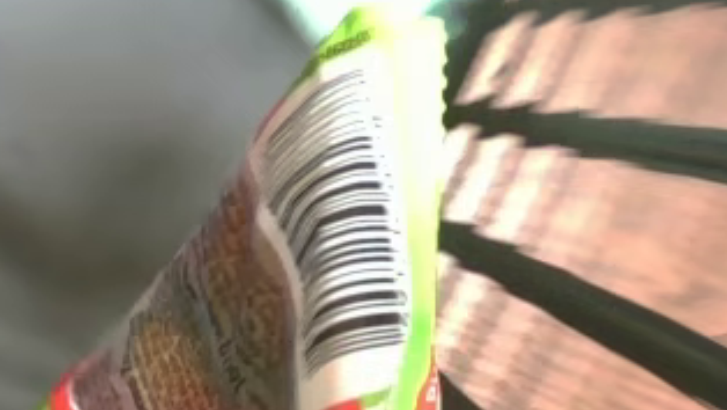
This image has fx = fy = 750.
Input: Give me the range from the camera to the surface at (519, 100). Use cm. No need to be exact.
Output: 30 cm
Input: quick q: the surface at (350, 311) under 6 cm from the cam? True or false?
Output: false
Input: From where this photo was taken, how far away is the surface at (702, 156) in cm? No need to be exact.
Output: 33 cm
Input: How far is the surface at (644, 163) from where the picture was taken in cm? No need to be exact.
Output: 32 cm
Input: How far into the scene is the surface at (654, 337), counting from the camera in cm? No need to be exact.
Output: 33 cm
